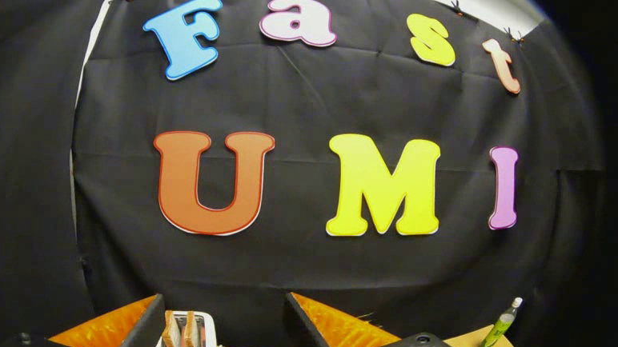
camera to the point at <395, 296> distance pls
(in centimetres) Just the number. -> 65.1
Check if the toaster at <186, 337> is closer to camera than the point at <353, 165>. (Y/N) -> Y.
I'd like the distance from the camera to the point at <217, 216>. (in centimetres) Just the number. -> 60.0
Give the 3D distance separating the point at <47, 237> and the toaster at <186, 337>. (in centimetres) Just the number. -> 49.7
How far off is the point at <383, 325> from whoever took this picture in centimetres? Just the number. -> 64.9
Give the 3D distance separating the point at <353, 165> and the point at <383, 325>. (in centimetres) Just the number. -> 56.9
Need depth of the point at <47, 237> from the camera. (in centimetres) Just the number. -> 37.9
